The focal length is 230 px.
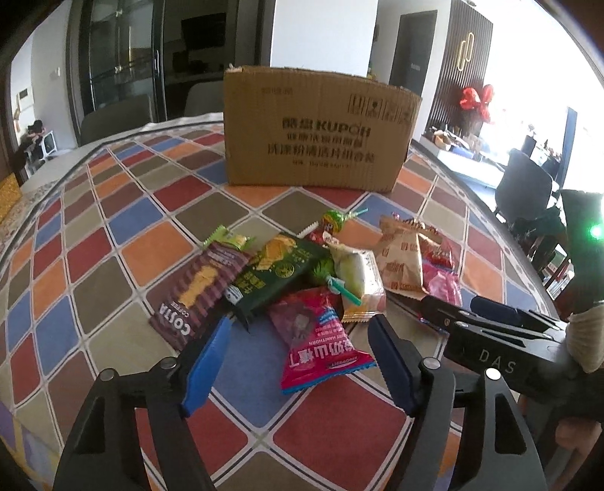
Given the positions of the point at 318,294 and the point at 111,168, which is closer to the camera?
the point at 318,294

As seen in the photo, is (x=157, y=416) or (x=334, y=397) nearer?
(x=157, y=416)

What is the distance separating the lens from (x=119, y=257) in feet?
0.627

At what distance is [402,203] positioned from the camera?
0.978 feet

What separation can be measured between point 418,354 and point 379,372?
0.081 metres

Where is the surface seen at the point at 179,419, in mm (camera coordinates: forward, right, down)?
(47, -34, 46)

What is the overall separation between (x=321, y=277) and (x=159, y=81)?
1.710 meters

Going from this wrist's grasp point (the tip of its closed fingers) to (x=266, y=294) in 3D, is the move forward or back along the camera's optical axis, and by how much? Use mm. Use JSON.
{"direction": "forward", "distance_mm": 27}

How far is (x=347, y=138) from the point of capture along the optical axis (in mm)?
240

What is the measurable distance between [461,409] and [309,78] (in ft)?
1.061

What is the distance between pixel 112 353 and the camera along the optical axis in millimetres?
127

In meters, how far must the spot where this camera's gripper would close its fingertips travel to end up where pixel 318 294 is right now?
0.033

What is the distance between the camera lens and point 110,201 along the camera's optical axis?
10.11 inches

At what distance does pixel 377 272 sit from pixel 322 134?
168 millimetres

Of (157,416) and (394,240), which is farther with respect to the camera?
(394,240)

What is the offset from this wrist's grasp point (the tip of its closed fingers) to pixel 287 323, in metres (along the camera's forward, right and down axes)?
(0.021, -0.008, 0.010)

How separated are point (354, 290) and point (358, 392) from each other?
7.1 cm

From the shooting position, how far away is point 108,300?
0.517 feet

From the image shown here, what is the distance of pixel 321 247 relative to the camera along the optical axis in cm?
18.5

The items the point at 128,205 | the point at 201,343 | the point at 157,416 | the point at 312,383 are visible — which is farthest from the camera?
the point at 128,205

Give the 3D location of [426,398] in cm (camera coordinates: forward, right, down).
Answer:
(5.5, 4.0, 4.5)

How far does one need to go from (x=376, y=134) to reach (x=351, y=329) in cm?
21.7

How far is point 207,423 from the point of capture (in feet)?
0.361

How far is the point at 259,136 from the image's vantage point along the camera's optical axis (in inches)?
9.14

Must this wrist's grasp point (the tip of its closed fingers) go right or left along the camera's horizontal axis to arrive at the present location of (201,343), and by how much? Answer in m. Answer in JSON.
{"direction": "left", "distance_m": 0.040}

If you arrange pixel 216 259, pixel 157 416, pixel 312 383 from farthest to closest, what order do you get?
pixel 216 259
pixel 312 383
pixel 157 416

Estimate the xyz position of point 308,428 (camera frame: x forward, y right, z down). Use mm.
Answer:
(115, 6, 106)
